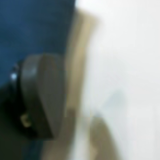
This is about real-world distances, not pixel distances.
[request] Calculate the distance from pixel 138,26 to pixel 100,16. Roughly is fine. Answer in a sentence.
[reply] They're about 3 cm apart.
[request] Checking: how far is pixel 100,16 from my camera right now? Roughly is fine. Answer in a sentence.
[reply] Pixel 100,16 sits about 16 cm away.
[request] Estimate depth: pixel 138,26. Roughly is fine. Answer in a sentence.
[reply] It's about 15 cm away.
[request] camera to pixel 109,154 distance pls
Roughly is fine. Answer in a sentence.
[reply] The depth is 15 cm.
